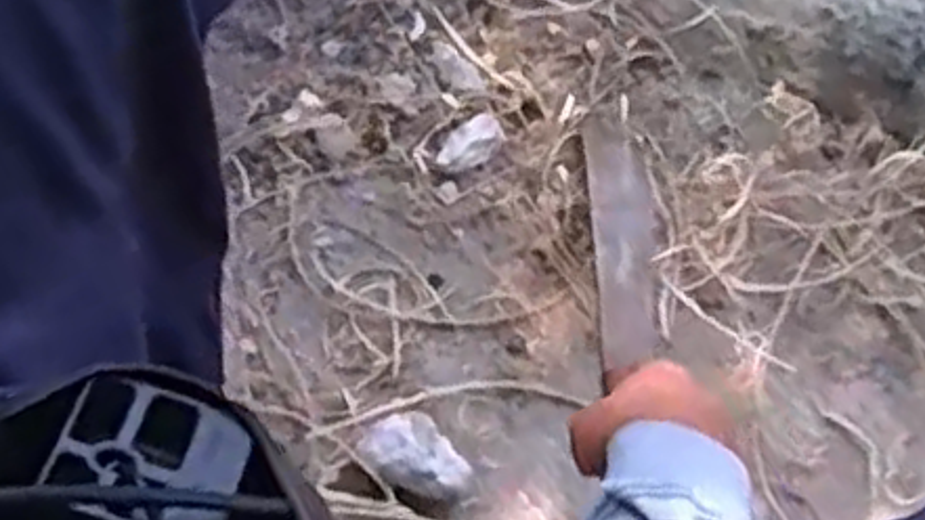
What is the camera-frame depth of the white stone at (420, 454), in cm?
87.2
